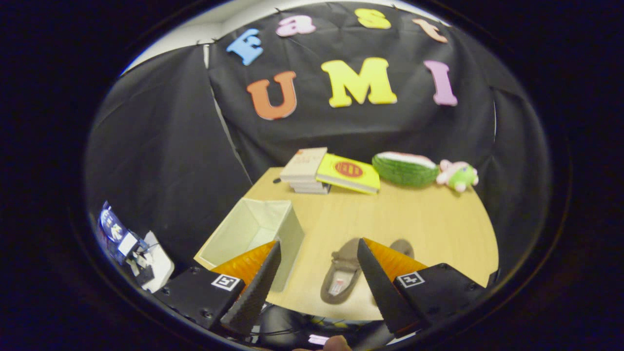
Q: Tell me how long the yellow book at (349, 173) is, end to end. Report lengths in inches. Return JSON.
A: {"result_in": 10.2}
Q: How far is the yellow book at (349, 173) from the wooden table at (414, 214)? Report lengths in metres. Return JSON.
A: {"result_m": 0.315}
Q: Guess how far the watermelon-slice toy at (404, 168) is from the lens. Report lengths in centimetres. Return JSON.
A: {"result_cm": 55.5}
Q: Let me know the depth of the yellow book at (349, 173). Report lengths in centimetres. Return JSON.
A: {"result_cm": 63.7}
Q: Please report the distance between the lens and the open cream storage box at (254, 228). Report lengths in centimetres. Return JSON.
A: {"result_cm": 51.1}
